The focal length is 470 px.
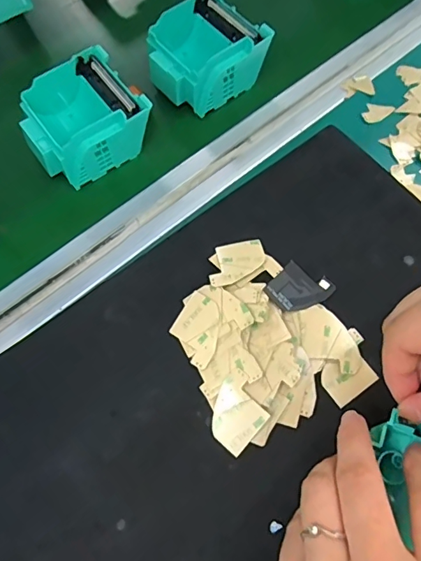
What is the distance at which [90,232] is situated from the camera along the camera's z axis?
0.32 m

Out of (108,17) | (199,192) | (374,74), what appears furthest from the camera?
(108,17)

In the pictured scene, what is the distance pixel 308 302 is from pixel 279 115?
0.511 ft

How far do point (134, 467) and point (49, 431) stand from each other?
0.05m

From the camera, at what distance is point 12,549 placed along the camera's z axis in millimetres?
237

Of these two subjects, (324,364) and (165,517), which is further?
(324,364)

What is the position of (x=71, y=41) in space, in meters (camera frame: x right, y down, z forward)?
(-0.118, -0.204, 0.399)

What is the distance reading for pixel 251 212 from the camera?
1.028 ft

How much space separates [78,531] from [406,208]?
277 millimetres

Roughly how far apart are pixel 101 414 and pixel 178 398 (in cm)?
4.4

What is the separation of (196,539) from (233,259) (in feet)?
0.52

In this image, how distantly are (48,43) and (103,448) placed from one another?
0.34m

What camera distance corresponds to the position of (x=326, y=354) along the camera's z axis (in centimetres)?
27.2

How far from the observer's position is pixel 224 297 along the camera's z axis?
27.8 cm

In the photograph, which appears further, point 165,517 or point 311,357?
point 311,357

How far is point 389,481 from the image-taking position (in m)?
0.22

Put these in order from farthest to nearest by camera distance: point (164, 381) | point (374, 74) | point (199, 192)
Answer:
point (374, 74), point (199, 192), point (164, 381)

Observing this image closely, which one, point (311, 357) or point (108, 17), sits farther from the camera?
point (108, 17)

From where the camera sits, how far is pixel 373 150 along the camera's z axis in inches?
13.16

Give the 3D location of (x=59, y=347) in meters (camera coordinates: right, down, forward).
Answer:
(-0.090, 0.040, 0.280)

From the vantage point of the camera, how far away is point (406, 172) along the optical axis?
334 millimetres

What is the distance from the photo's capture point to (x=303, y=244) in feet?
0.99

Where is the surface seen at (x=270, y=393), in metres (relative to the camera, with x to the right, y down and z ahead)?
(0.033, 0.063, 0.260)
